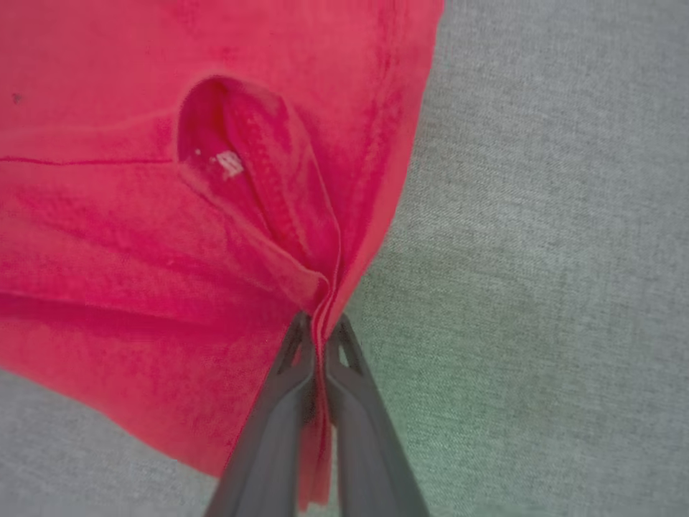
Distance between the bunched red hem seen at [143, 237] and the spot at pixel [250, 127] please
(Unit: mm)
57 mm
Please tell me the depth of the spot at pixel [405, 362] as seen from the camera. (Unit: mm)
125 mm
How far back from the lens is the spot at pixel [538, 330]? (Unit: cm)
12.9 cm
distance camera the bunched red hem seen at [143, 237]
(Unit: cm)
12.6 cm
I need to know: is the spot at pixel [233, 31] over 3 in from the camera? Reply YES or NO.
YES
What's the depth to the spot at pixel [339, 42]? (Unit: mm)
135 mm
